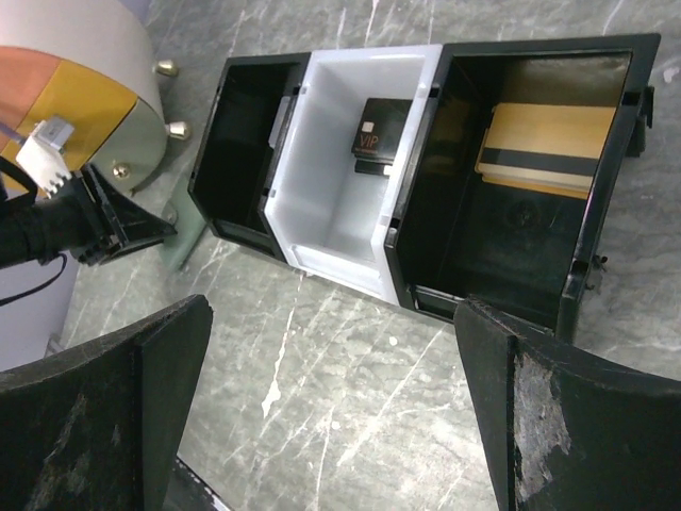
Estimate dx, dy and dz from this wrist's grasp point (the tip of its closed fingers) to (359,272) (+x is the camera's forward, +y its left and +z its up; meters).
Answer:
(0.180, -0.011, 0.002)

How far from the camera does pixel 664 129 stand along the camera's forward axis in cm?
26.4

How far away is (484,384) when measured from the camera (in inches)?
4.66

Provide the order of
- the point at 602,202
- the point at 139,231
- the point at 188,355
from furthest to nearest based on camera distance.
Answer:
the point at 139,231, the point at 602,202, the point at 188,355

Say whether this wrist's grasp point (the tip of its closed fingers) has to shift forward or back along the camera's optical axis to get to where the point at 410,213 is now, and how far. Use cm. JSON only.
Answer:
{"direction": "forward", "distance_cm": 12.8}

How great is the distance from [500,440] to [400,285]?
0.19 m

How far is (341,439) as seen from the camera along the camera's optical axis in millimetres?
364

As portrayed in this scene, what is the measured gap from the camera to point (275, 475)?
0.40 meters

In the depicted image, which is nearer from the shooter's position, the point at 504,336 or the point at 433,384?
the point at 504,336

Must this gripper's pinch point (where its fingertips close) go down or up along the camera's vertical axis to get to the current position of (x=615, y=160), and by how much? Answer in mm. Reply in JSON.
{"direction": "up", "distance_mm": 63}

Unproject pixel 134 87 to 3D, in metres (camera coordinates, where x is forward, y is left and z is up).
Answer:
(0.509, 0.263, 0.202)

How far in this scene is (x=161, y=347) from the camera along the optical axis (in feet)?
0.37

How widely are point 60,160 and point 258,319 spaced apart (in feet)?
0.89

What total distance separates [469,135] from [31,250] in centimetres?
41.3

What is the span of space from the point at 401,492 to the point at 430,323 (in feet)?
0.44

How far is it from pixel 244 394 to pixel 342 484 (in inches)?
5.64

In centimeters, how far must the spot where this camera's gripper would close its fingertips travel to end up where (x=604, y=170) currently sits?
15.8

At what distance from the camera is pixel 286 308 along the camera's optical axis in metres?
0.42

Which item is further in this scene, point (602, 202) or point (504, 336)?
point (602, 202)

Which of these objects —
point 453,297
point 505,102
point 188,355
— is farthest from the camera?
point 505,102

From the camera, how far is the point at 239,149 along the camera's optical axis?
0.44m

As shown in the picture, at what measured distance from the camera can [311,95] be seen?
0.34 metres

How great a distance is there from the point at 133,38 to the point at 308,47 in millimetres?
243

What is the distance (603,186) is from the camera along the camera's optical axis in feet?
0.69

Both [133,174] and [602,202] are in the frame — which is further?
[133,174]

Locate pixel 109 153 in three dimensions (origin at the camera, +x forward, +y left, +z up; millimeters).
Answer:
(529, 305, 126)

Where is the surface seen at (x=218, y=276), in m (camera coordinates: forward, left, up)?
(0.496, 0.154, -0.028)
